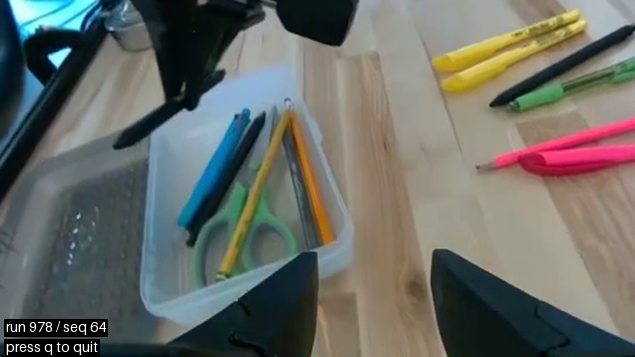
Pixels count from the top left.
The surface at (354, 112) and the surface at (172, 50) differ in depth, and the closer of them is the surface at (172, 50).
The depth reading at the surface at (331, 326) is 234 millimetres.
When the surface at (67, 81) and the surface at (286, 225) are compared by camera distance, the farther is the surface at (67, 81).
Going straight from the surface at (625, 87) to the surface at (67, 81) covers 622 millimetres.
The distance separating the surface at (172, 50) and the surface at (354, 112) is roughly 162 millimetres.
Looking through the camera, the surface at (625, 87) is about 289 millimetres away.
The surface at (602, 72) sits 295 millimetres from the camera.
